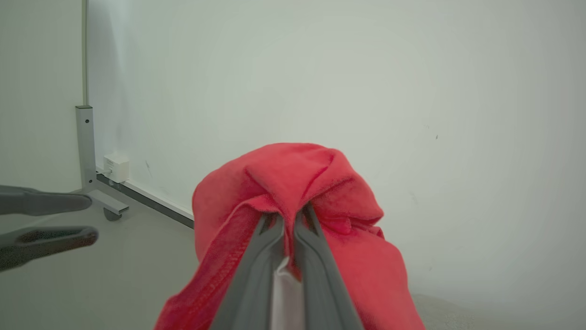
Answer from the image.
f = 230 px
depth from camera for the point at [149, 199]
Roughly is fine. Answer in a sentence. I'd estimate 0.93 metres.
For this image, determine the depth of the caster at [107, 213]. Roughly is fine. Answer in a sentence. The camera is 0.81 metres from the caster at [107, 213].
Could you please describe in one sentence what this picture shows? A crumpled red cloth is held between grey gripper fingers in front of a pale wall, with two dark jaw-like pieces at the left edge and a grey metal stand behind them.
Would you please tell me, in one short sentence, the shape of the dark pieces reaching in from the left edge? They are long and narrow with rounded tips.
What is the Euclidean distance between the point at [348, 18] and the caster at [107, 213]? Roughly is fine. Tell me briefly. roughly 0.99 metres
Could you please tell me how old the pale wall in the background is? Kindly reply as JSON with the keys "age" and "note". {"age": null, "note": "I'm sorry, but the wall's age can't be determined from the photo."}
